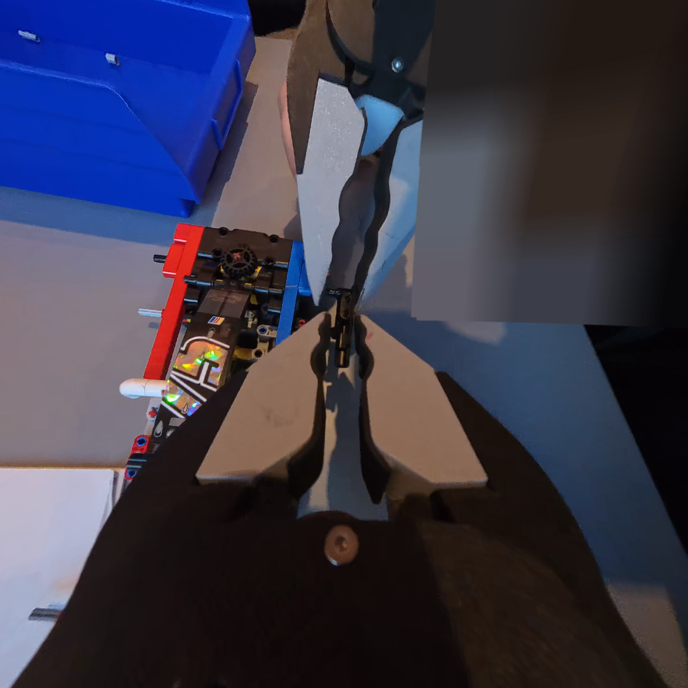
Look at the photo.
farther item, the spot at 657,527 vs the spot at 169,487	the spot at 657,527
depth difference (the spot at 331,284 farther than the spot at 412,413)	15.6 centimeters
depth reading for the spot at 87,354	19.3 centimeters
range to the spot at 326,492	18.3 centimeters
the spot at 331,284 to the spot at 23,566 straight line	24.3 centimeters
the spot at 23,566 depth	15.0 centimeters
